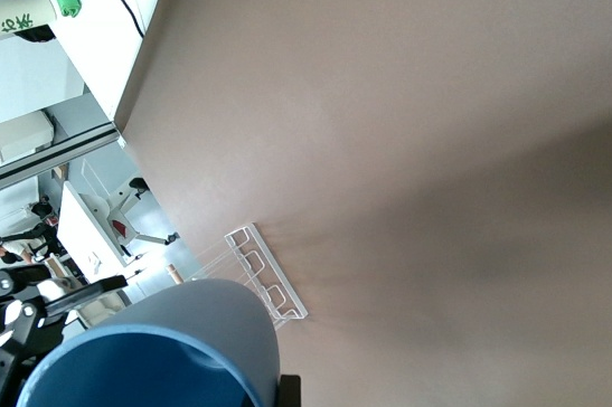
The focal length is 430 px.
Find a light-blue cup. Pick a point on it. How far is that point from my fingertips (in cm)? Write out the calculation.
Where the fingertips would meet: pixel (278, 400), depth ≈ 16.4 cm
Light-blue cup: pixel (171, 365), depth ≈ 20.8 cm
Forward = object depth - fingertip depth = 20.8 - 16.4 = 4.4 cm
Right of the fingertips ≈ -5.5 cm
Down from the fingertips ≈ -0.1 cm
Distance = √(forward² + right² + down²) = √(4.4² + (-5.5)² + (-0.1)²) = 7.0 cm
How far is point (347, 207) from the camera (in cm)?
64.2
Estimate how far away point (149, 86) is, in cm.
89.4
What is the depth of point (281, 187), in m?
0.736
